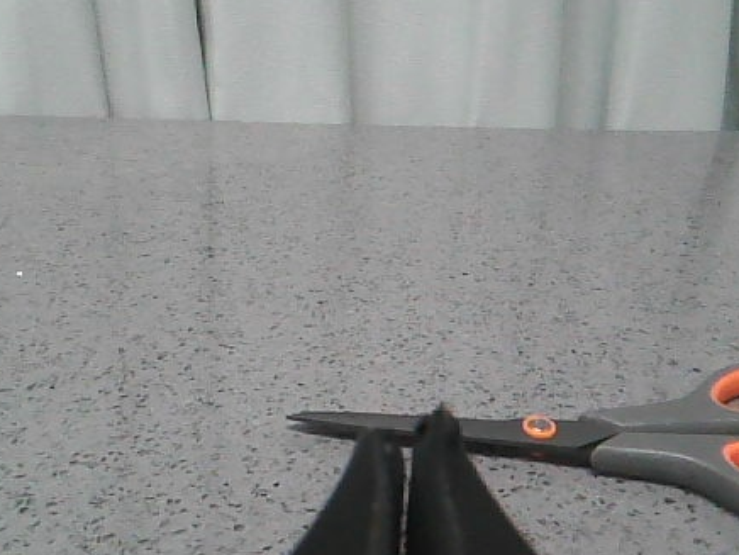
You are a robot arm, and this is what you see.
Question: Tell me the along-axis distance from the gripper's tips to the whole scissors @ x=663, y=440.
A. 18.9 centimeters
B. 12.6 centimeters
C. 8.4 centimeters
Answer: B

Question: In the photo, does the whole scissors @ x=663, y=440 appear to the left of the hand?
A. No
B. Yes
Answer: A

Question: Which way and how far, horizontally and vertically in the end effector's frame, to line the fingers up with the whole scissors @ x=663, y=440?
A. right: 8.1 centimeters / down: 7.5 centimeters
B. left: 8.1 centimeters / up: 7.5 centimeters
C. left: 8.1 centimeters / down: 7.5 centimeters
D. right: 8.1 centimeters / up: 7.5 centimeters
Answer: A

